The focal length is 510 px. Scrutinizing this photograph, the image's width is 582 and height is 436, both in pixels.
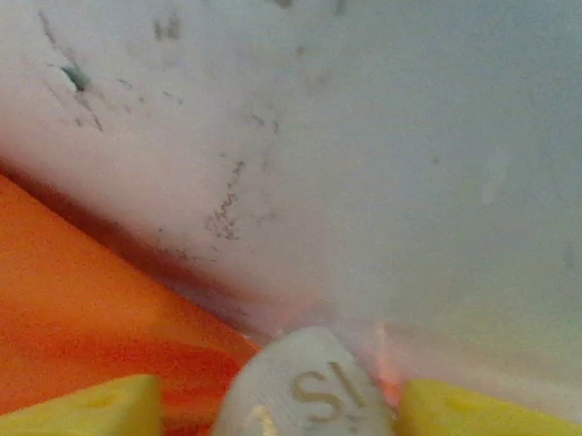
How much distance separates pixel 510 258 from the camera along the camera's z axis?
2.09 inches

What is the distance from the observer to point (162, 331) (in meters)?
0.115

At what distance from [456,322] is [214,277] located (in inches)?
2.31

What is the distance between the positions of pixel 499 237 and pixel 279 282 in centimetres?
5.2

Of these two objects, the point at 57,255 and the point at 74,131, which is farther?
the point at 57,255

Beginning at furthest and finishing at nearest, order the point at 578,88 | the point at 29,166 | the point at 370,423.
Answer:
the point at 29,166
the point at 370,423
the point at 578,88

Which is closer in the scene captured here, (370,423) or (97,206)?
(370,423)

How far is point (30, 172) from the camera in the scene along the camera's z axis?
117 mm

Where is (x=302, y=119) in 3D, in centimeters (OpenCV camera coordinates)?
(0.1, -1.0, 5.0)

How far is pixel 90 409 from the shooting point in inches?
3.01

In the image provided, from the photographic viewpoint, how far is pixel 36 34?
61 millimetres

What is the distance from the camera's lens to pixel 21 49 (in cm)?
6.6

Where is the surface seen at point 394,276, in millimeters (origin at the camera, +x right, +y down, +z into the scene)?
(14, 8, 70)

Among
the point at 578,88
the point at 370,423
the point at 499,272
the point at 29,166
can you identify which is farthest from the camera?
the point at 29,166

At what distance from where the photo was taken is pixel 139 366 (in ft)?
0.379

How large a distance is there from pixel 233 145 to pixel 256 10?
0.022 m

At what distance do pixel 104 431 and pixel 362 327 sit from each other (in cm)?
4.6

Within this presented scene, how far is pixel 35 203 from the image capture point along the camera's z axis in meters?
0.122

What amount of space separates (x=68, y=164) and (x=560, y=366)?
0.090 metres

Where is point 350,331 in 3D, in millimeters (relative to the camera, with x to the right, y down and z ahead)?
(11, 22, 99)

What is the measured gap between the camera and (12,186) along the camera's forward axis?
12.2 centimetres

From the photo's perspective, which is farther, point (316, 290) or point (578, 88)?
point (316, 290)
